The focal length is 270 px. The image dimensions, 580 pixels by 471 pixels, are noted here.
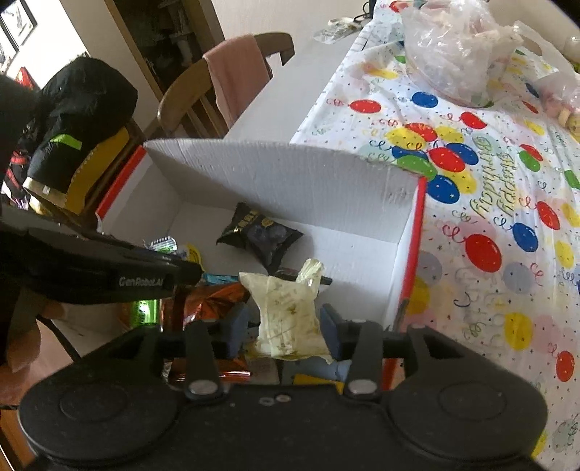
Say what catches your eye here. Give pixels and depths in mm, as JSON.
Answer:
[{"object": "pale yellow packet", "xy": [290, 315], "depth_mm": 178}, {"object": "balloon-print tablecloth", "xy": [489, 203], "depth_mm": 256}]

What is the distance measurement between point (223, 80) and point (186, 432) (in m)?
0.710

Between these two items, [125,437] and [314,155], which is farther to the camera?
[314,155]

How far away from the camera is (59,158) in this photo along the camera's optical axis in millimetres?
1004

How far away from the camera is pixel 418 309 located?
22.7cm

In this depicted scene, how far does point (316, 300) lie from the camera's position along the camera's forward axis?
0.249 metres

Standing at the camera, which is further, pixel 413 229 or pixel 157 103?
pixel 157 103

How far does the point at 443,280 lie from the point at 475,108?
32.9cm

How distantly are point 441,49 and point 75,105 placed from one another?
1.652 meters

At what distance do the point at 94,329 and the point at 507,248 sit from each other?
461mm

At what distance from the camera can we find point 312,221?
0.910 ft

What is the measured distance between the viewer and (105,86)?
112.8cm

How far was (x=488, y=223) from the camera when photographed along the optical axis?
0.810 ft

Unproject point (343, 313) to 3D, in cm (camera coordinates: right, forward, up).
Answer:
(5.4, 23.8, -6.1)

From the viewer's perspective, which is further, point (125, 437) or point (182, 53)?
point (182, 53)

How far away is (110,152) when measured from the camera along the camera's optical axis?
53.83 inches

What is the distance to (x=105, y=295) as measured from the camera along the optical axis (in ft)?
0.306

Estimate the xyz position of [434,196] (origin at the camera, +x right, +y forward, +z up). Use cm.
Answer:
(17.4, 27.5, 5.8)
